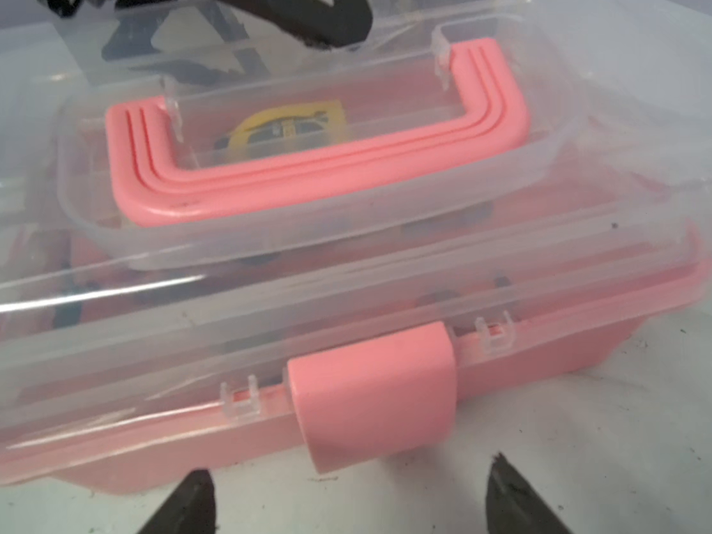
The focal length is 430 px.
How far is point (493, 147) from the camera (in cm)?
12.5
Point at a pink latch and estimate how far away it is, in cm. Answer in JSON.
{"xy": [372, 393], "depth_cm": 11.9}
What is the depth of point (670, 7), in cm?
41.6
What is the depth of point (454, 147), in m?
0.124
